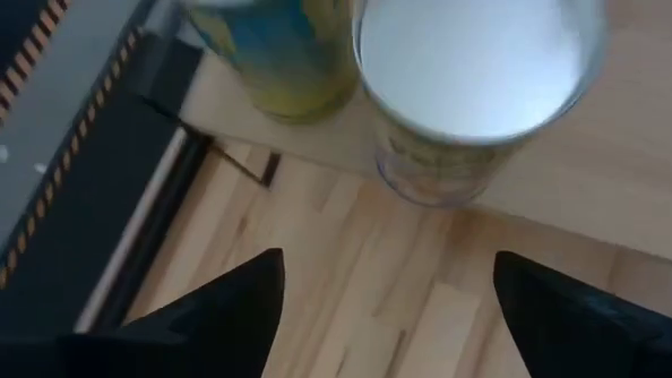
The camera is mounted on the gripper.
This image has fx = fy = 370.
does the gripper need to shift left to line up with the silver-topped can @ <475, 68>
No
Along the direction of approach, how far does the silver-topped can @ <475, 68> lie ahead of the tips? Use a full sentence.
The remaining forward travel before the fingers are even with the silver-topped can @ <475, 68> is 6 mm.
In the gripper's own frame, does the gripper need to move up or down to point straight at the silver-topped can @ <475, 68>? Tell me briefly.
Go up.
